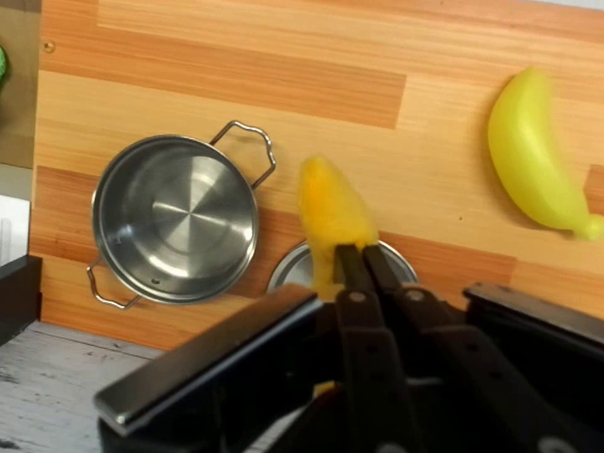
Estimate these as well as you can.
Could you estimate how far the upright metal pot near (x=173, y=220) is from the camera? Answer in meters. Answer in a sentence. The camera is separated from the upright metal pot near (x=173, y=220) by 0.299 m.
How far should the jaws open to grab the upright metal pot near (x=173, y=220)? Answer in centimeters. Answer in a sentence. Side to side, the width of the upright metal pot near (x=173, y=220) is about 10.0 cm.
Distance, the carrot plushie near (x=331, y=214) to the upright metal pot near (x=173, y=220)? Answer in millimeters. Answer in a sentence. The vector from the carrot plushie near (x=331, y=214) to the upright metal pot near (x=173, y=220) has a length of 150 mm.
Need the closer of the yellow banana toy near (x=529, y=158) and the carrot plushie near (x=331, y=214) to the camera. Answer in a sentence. Comparing the yellow banana toy near (x=529, y=158) with the carrot plushie near (x=331, y=214), the nearer to the camera is the carrot plushie.
